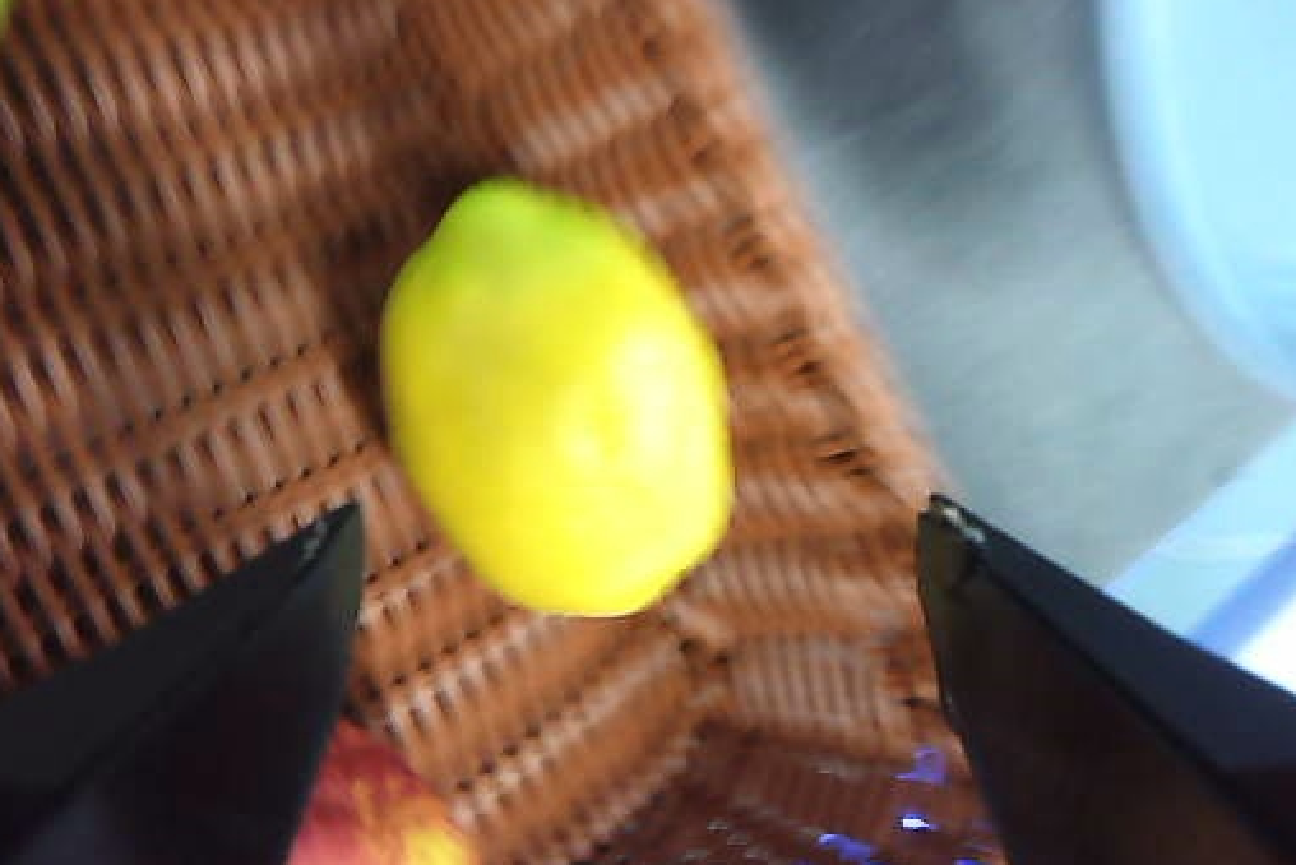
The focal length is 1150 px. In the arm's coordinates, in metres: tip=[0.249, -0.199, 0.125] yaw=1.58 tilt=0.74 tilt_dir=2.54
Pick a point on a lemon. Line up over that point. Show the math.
Lemon: pixel (554, 399)
Going straight down, the gripper lands at: (468, 550)
Gap right in the picture ≈ 0.008 m
Gap up in the picture ≈ 0.023 m
Picture right, in the arm's axes = (cos(yaw), sin(yaw)) = (cos(1.58), sin(1.58)) = (-0.009, 1.000)
Picture up, in the arm's axes = (-sin(yaw), cos(yaw)) = (-1.000, -0.009)
Move = gap right × picture right + gap up × picture up = 0.008 × (-0.009, 1.000) + 0.023 × (-1.000, -0.009) = (-0.023, 0.008) m
Target = tip + move = (0.249, -0.199) + (-0.023, 0.008) = (0.226, -0.191) m
Distance to move = √((-0.023)² + 0.008²) = 0.024 m
Lined up already (within 0.02 m)? 0.024 ≥ 0.02, so no
